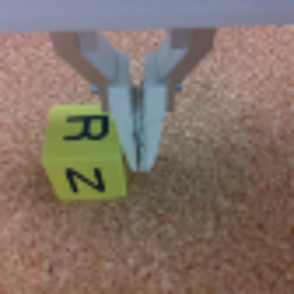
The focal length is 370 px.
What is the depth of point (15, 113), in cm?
22.3
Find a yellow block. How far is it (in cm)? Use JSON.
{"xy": [82, 159], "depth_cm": 17.1}
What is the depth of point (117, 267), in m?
0.167
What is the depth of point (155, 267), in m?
0.167
